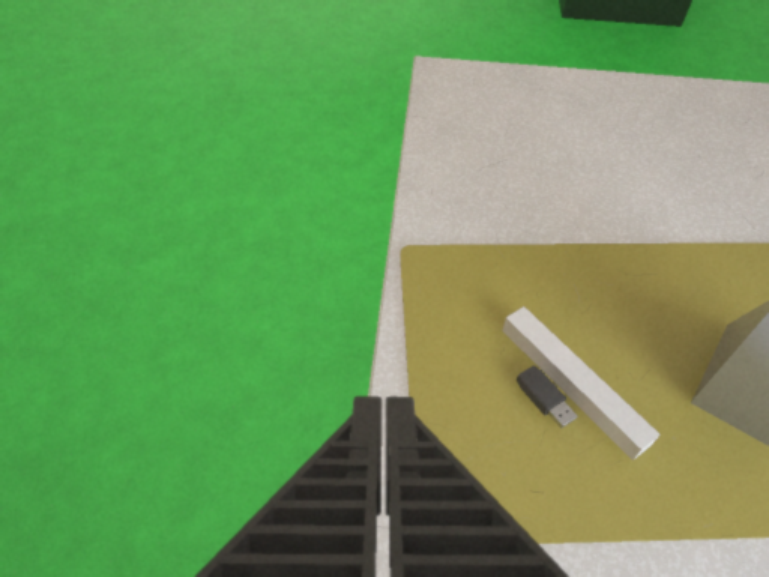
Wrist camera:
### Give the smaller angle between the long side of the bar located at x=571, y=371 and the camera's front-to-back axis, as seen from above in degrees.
About 37 deg.

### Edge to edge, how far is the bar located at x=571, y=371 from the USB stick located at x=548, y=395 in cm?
About 0.6 centimetres.

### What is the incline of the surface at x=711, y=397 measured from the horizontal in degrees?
About 90 deg.

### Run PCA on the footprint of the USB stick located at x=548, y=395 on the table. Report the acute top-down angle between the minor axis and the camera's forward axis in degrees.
About 58 deg.

